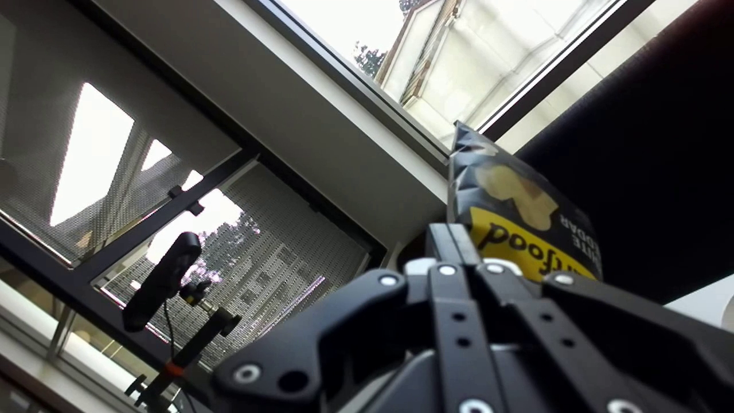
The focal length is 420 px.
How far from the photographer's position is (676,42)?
2.262ft

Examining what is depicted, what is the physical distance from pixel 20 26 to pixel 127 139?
385 millimetres

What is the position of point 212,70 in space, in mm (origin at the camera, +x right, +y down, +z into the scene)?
(-448, -389, 1193)

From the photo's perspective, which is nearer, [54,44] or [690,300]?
[690,300]

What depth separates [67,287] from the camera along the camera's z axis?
29.29 inches

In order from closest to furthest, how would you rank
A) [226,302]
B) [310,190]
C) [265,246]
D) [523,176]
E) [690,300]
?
[523,176]
[690,300]
[226,302]
[265,246]
[310,190]

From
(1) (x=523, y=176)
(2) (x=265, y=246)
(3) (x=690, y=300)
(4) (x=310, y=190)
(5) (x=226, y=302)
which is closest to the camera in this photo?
(1) (x=523, y=176)

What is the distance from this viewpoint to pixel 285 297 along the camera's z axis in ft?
3.432

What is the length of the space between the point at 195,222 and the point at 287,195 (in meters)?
0.300

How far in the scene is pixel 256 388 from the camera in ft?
0.267

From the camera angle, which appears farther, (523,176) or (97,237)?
(97,237)

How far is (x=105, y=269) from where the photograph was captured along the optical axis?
0.797 m

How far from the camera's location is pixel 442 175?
126.2 cm

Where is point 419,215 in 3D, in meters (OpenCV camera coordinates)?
(0.144, 0.024, 1.238)

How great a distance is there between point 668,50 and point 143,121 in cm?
114.9

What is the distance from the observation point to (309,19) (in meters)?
1.281

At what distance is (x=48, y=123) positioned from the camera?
36.73 inches

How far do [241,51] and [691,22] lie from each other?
3.247 ft

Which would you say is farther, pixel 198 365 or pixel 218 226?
pixel 218 226

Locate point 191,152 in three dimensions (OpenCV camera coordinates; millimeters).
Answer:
(-478, -147, 1121)

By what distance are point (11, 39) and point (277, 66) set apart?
616 mm

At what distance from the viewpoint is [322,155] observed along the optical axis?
4.046 feet

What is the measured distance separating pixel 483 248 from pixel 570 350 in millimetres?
83
